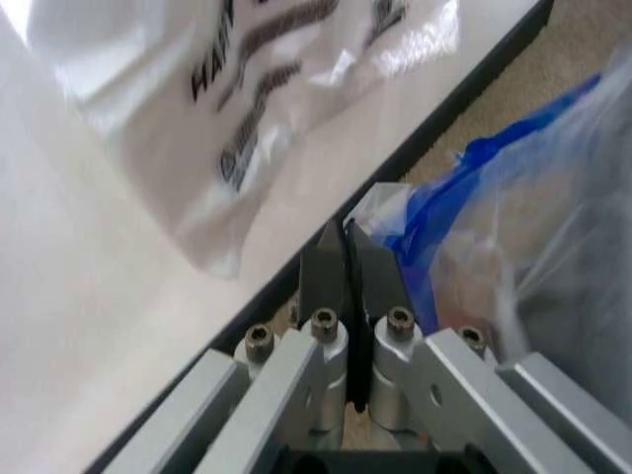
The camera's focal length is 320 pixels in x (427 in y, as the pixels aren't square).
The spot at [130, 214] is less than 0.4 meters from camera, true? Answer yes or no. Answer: Yes
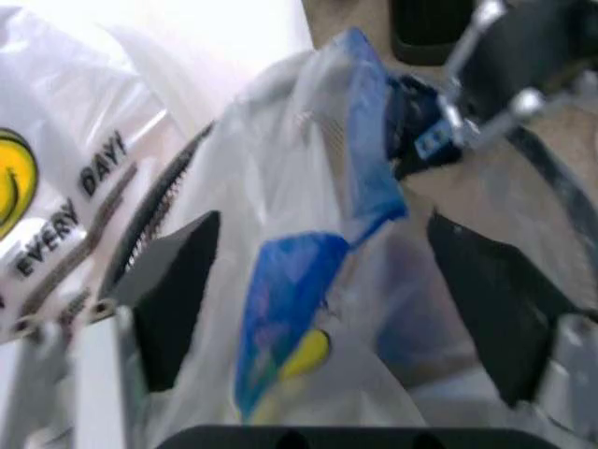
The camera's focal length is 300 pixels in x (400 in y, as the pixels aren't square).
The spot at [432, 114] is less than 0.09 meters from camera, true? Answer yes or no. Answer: No
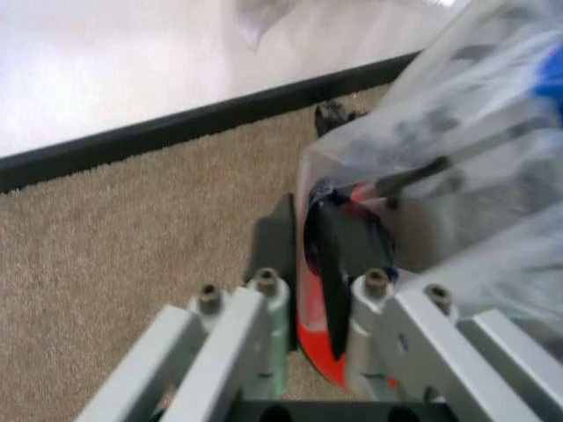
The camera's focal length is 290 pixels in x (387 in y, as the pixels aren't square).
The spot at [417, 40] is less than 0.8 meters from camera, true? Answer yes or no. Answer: Yes
